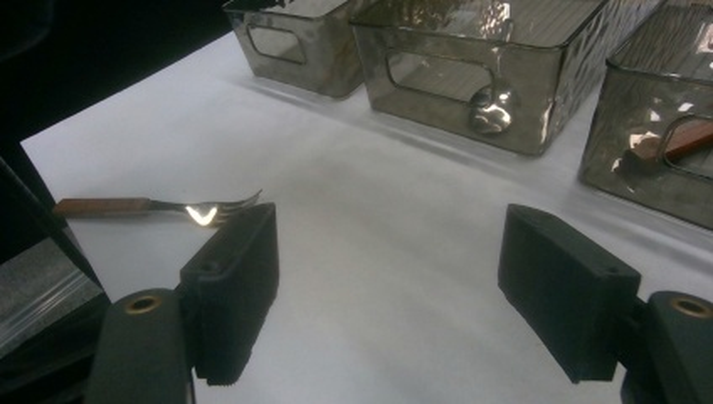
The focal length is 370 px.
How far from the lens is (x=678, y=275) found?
0.563 ft

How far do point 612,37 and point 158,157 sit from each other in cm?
38.1

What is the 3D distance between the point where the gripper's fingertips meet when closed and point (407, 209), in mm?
126

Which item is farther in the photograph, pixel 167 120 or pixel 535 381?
pixel 167 120

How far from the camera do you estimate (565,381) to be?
0.153 m

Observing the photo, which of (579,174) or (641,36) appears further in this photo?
(579,174)

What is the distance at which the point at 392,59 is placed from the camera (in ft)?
0.876

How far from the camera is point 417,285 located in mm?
198

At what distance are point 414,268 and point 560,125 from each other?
14.0 cm

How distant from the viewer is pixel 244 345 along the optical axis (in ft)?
0.236

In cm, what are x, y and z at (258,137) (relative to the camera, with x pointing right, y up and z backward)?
(-8.9, 5.9, -33.1)

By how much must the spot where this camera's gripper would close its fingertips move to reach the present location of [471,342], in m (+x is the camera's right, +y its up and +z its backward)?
(0.046, -0.060, -0.059)

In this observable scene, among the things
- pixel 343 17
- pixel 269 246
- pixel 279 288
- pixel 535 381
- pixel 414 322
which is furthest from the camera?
pixel 343 17

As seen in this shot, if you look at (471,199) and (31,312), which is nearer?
(471,199)

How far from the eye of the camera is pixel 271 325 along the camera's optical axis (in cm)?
20.0

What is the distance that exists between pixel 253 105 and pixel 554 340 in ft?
1.159

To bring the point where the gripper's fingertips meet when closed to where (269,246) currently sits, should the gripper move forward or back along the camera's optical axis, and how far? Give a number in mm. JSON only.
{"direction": "back", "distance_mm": 24}

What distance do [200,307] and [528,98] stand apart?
0.210m

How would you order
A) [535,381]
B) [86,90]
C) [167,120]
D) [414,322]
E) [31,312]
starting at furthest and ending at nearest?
[31,312] → [86,90] → [167,120] → [414,322] → [535,381]

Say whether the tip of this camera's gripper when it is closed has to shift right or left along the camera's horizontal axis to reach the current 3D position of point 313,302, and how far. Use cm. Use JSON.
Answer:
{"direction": "left", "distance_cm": 3.2}

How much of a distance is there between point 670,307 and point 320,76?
1.041 ft

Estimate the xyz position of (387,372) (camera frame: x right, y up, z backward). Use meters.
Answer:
(0.015, -0.080, -0.171)

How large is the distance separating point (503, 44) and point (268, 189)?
0.605ft

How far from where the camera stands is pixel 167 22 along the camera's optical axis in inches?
36.95

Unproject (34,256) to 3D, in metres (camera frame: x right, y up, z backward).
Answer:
(-1.214, -0.207, -1.370)

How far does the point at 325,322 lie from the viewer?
0.637 feet

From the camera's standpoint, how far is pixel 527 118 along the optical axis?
22.1cm
